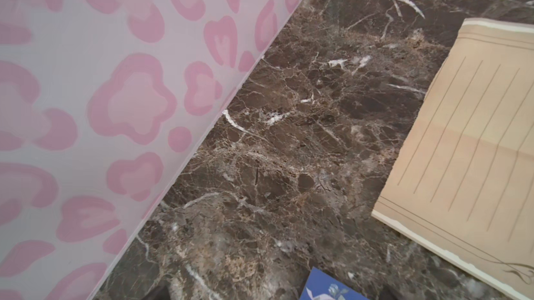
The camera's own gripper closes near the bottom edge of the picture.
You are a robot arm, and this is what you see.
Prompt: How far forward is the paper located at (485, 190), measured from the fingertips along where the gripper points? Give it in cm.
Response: 7.5 cm

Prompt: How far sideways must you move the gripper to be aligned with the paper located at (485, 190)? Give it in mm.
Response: 158 mm right

